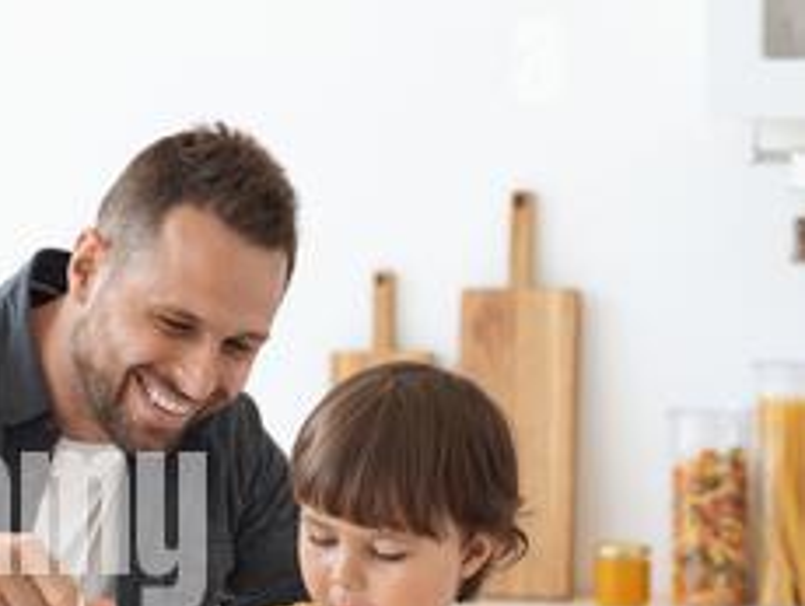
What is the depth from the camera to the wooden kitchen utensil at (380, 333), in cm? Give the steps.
Edges: (329, 379), (433, 355)
Physical size across the view ≈ 13.0 cm
Apparent size = √((433 - 329)² + (379 - 355)²) = 107 px
Focal length ≈ 4020 px
Depth = focal length × physical size / apparent size = 4020 × 13.0 / 107 = 488.4 cm
